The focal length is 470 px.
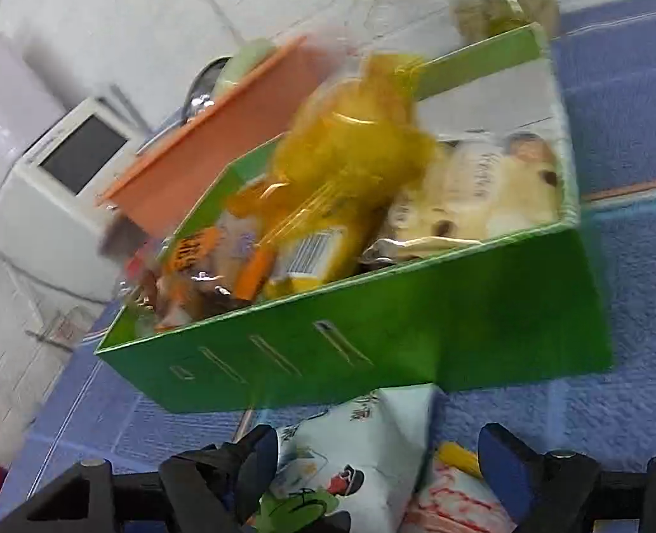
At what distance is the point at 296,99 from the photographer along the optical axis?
0.55 m

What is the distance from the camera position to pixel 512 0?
37.9 cm

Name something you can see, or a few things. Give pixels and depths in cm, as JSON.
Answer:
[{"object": "smaller red-and-white packet", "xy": [458, 517], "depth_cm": 13.5}]

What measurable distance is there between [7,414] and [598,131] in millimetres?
1268

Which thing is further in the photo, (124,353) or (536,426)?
(124,353)

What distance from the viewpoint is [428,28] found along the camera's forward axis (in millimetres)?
545

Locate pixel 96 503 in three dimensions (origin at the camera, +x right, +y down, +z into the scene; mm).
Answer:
(-41, 39, 67)

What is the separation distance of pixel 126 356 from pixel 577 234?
0.24 meters

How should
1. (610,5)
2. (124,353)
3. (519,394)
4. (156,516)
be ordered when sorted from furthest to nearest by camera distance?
1. (610,5)
2. (124,353)
3. (519,394)
4. (156,516)

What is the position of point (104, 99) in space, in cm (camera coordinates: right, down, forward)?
(-44.3, -33.4, 82.1)

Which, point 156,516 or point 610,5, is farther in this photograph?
point 610,5

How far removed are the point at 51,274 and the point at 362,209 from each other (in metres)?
0.95

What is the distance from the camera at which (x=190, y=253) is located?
0.25 metres

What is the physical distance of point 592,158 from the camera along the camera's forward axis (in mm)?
234

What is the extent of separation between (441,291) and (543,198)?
0.05 metres

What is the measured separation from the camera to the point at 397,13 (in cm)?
54.5

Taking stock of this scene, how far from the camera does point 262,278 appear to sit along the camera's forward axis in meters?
0.21

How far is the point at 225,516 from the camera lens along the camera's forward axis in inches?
2.68
